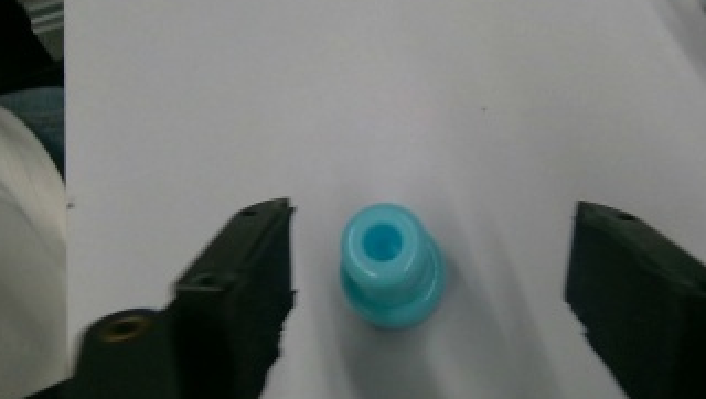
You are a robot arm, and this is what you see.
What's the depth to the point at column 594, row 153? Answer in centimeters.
13.2 centimetres
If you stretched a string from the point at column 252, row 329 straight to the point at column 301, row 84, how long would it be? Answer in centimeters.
9.9 centimetres
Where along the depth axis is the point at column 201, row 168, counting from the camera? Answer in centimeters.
14.8 centimetres
